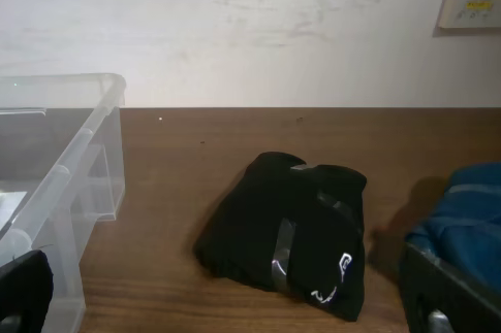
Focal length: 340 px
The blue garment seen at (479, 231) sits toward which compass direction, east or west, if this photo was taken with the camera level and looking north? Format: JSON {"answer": "east"}
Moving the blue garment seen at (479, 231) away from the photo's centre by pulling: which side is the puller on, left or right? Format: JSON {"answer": "right"}
